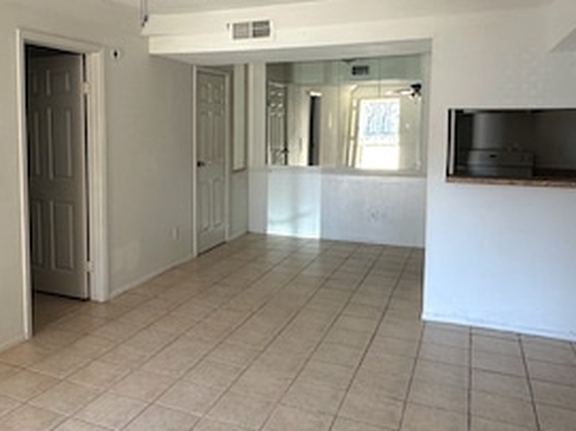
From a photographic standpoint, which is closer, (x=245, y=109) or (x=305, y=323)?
(x=305, y=323)

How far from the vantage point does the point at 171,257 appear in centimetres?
501

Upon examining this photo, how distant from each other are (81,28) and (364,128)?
3.79m

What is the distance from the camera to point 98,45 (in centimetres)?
363

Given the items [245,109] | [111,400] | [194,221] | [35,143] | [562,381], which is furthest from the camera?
[245,109]

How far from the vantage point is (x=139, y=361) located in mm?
3141

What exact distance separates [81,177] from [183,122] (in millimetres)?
1329

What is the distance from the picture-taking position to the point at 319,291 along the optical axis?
4649 mm

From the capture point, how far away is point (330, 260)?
5675 mm

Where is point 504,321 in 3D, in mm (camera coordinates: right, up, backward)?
(1414, -697, -4058)

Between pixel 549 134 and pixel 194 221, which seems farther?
pixel 194 221

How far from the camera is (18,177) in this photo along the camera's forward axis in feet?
10.2

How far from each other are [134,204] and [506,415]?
294cm

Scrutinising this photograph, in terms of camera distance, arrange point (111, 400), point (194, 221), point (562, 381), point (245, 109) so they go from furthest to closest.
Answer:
1. point (245, 109)
2. point (194, 221)
3. point (562, 381)
4. point (111, 400)

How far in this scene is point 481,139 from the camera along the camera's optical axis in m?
4.07

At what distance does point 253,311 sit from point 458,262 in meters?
1.49

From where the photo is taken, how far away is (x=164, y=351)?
3303mm

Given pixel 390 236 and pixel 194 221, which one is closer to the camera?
pixel 194 221

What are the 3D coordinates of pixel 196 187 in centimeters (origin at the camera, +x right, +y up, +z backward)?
(-98, 30, -536)

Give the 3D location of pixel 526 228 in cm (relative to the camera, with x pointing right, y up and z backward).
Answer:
(152, -5, -392)

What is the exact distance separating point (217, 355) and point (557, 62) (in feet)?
9.21

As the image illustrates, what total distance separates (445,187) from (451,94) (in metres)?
0.65

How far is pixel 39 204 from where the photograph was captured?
411cm
